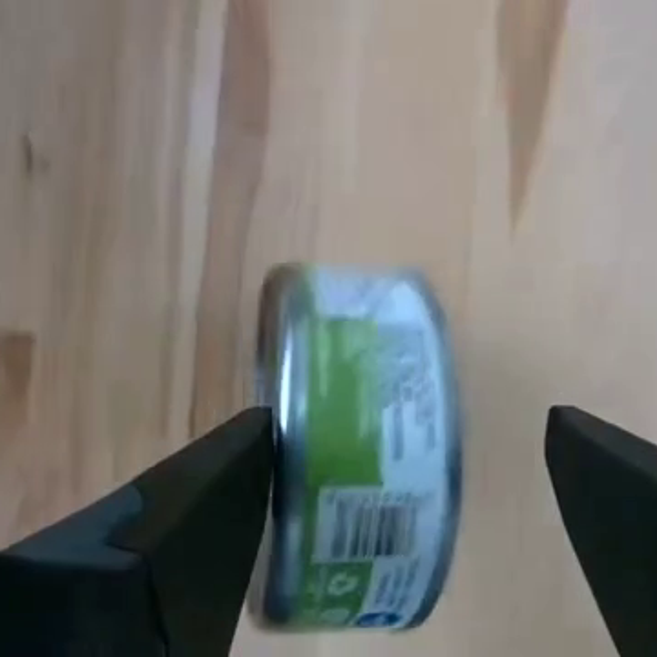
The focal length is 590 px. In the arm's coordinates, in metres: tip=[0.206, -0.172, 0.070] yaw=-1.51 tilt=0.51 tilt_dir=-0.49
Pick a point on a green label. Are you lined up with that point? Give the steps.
Green label: pixel (364, 464)
Where the gripper would land: (417, 437)
Offset right in the picture: about -0.013 m
Offset up in the picture: about -0.003 m
Picture right, in the arm's axes = (cos(yaw), sin(yaw)) = (cos(-1.51), sin(-1.51)) = (0.061, -0.998)
Picture up, in the arm's axes = (-sin(yaw), cos(yaw)) = (0.998, 0.061)
Move = offset right * picture right + offset up * picture up = -0.013 * (0.061, -0.998) + (-0.003) * (0.998, 0.061) = (-0.004, 0.013) m
Target = tip + move = (0.206, -0.172) + (-0.004, 0.013) = (0.202, -0.159) m
Distance to move = sqrt((-0.004)^2 + 0.013^2) = 0.014 m
Lined up (within 0.02 m)? 0.014 < 0.02, so yes
